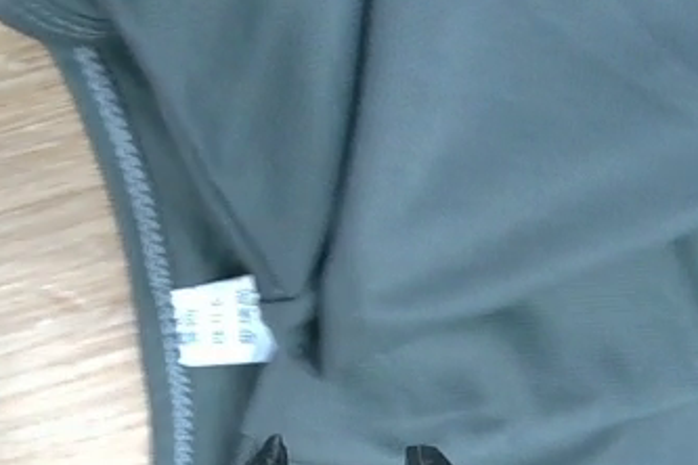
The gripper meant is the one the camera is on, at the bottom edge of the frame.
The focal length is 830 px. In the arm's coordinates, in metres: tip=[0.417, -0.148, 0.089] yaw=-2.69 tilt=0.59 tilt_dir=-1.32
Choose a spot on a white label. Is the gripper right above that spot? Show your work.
White label: at (221, 327)
Where the gripper would land: (322, 367)
Error right in the image ≈ -0.024 m
Error up in the image ≈ 0.005 m
Image right, in the arm's axes = (cos(yaw), sin(yaw)) = (cos(-2.69), sin(-2.69)) = (-0.900, -0.436)
Image up, in the arm's axes = (-sin(yaw), cos(yaw)) = (0.436, -0.900)
Move = error right × image right + error up × image up = -0.024 × (-0.900, -0.436) + 0.005 × (0.436, -0.900) = (0.024, 0.006) m
New position = tip + move = (0.417, -0.148) + (0.024, 0.006) = (0.441, -0.142) m
Length of the move = √(0.024² + 0.006²) = 0.025 m
Lined up (within 0.02 m)? 0.025 ≥ 0.02, so no
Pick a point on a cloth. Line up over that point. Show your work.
Cloth: at (615, 166)
Where the gripper would land: (322, 367)
Error right in the image ≈ 0.068 m
Error up in the image ≈ 0.047 m
Image right, in the arm's axes = (cos(yaw), sin(yaw)) = (cos(-2.69), sin(-2.69)) = (-0.900, -0.436)
Image up, in the arm's axes = (-sin(yaw), cos(yaw)) = (0.436, -0.900)
Move = error right × image right + error up × image up = 0.068 × (-0.900, -0.436) + 0.047 × (0.436, -0.900) = (-0.041, -0.072) m
New position = tip + move = (0.417, -0.148) + (-0.041, -0.072) = (0.376, -0.220) m
Length of the move = √((-0.041)² + (-0.072)²) = 0.083 m
Lined up to begin with (within 0.02 m)? 0.083 ≥ 0.02, so no
